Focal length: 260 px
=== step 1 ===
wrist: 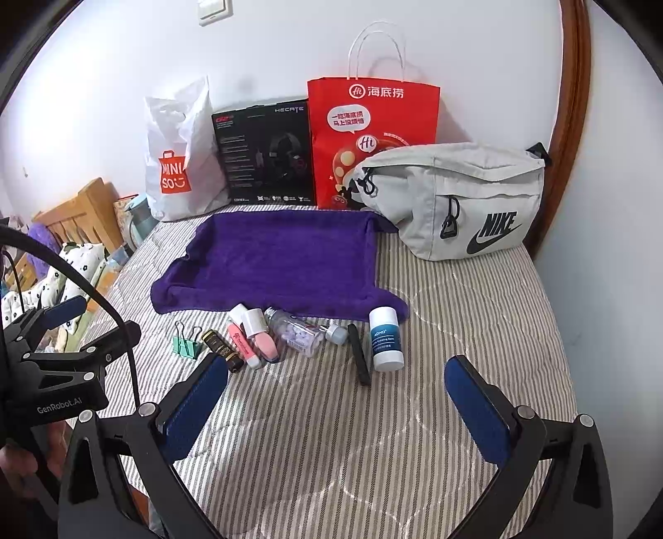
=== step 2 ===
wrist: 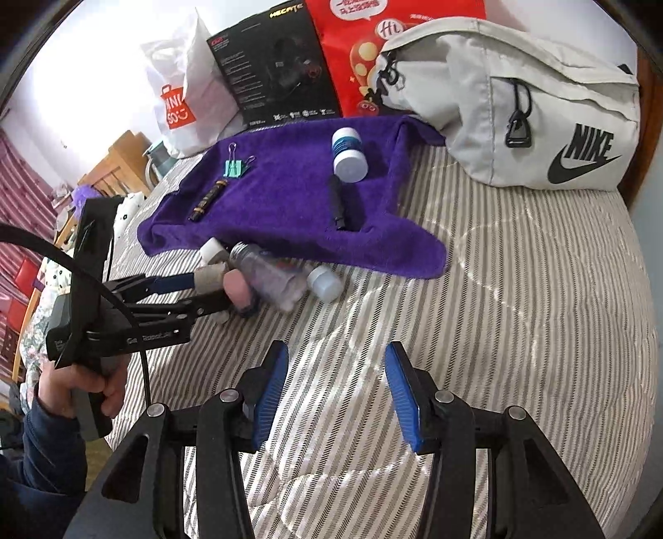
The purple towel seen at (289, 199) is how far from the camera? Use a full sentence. The purple towel seen at (289, 199) lies at roughly 28.2 cm from the camera.
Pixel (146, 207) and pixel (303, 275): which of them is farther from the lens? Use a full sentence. Ranking pixel (146, 207) and pixel (303, 275) by depth, the farther comes out as pixel (146, 207).
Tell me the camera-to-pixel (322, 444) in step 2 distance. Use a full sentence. Pixel (322, 444) in step 2 has a depth from the camera of 15.4 cm.
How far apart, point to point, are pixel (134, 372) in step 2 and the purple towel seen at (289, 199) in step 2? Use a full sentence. Pixel (134, 372) in step 2 and the purple towel seen at (289, 199) in step 2 sit about 28.8 cm from each other.
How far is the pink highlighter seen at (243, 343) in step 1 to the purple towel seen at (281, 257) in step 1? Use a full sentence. The segment joining the pink highlighter seen at (243, 343) in step 1 and the purple towel seen at (281, 257) in step 1 has a length of 17.2 cm.
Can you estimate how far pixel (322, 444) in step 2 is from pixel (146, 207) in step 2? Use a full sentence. Pixel (322, 444) in step 2 lies at a distance from pixel (146, 207) in step 2 of about 56.9 cm.
